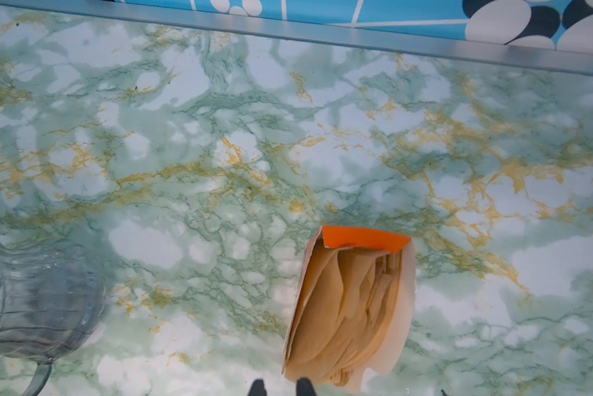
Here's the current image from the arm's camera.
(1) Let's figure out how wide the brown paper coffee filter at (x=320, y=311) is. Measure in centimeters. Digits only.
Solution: 2.0
